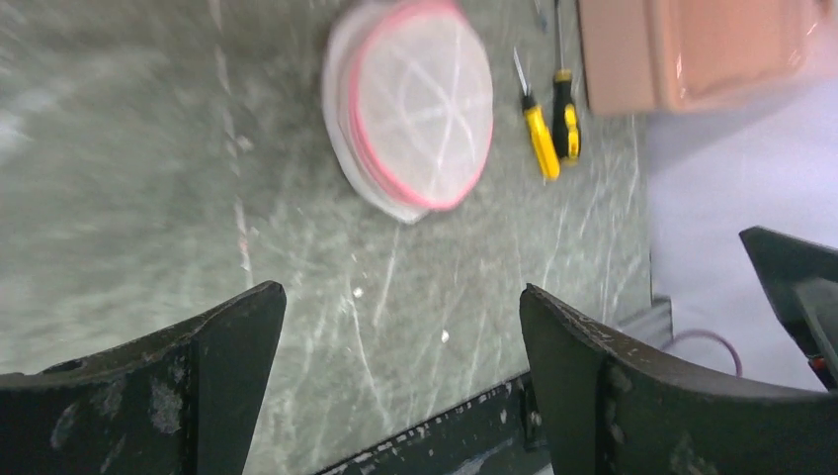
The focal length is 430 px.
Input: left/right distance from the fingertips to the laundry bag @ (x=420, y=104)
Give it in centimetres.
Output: 0.6 right
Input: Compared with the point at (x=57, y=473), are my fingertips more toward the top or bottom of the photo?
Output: top
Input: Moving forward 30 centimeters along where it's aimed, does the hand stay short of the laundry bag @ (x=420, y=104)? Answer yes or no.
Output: no
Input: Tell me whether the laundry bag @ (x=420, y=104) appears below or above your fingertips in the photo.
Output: above
